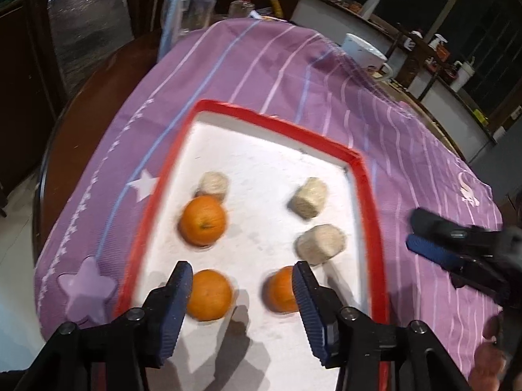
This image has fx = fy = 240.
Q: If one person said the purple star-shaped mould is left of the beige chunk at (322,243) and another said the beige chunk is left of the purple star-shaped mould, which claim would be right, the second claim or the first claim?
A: the first claim
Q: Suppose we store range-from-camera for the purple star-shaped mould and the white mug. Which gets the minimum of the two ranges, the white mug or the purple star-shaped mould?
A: the purple star-shaped mould
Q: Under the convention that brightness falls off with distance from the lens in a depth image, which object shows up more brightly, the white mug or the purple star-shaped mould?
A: the purple star-shaped mould
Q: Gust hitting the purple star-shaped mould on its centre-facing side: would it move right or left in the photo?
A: left
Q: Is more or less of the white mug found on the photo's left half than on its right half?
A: less
